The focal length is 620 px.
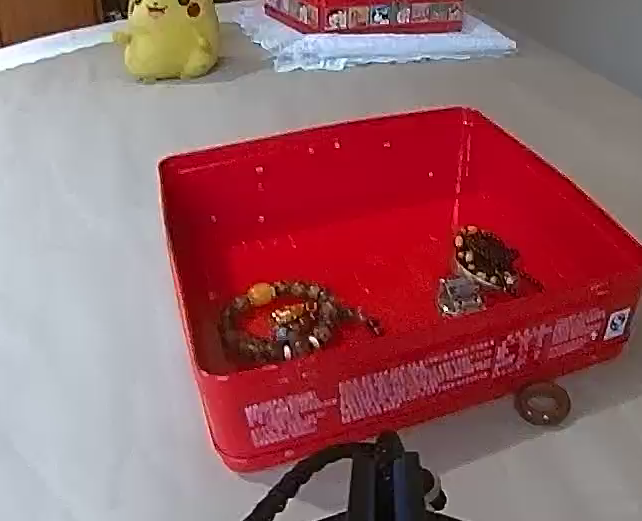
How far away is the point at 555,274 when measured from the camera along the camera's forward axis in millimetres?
397

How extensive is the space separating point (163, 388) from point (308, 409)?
0.334ft

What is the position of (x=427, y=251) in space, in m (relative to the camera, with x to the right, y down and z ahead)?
(0.075, -0.007, 0.427)

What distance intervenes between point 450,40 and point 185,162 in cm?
52.5

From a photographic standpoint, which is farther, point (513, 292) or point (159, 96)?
point (159, 96)

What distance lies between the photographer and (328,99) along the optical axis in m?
0.677

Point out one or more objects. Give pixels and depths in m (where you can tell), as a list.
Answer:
- white cloth (382, 46): 0.782 m
- red tin (433, 383): 0.288 m
- dark bead necklace (488, 258)
- yellow plush toy (170, 23): 0.704 m
- brown bead bracelet (288, 321)
- brown ring (545, 403)

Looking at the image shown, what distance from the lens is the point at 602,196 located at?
484mm

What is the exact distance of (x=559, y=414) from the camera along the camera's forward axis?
0.958 feet

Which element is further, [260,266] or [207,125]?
[207,125]

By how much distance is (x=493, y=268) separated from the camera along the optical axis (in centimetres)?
38.1

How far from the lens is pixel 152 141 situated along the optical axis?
607 millimetres

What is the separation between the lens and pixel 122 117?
26.45 inches

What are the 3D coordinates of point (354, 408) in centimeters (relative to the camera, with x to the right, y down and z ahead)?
(1.5, 6.9, 28.0)

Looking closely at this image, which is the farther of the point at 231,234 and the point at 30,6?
the point at 30,6

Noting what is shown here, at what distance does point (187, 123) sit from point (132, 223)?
199 millimetres

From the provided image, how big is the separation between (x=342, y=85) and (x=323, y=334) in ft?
1.465

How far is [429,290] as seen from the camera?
39.2 cm
